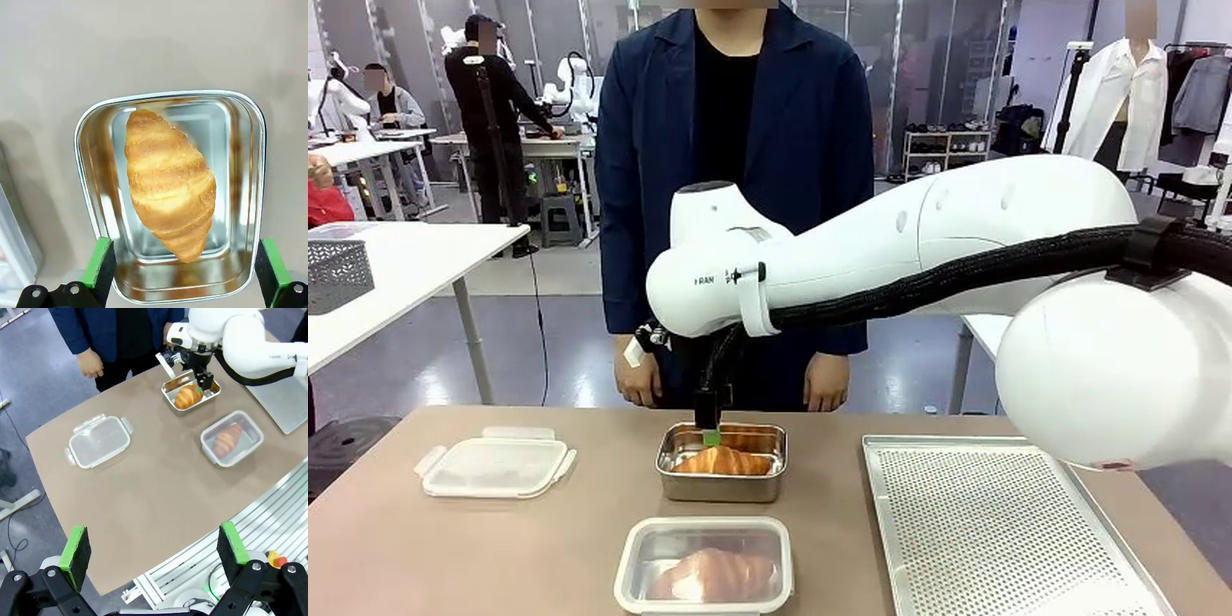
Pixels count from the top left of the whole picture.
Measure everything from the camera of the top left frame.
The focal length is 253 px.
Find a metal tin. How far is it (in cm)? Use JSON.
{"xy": [240, 202], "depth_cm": 22.0}
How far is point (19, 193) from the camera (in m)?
0.225
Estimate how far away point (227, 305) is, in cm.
30.6
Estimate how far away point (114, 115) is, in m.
0.202
